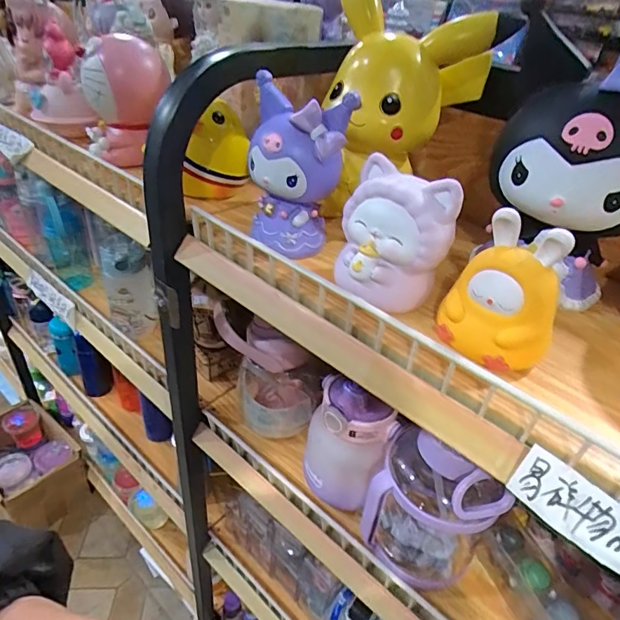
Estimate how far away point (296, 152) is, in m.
0.40
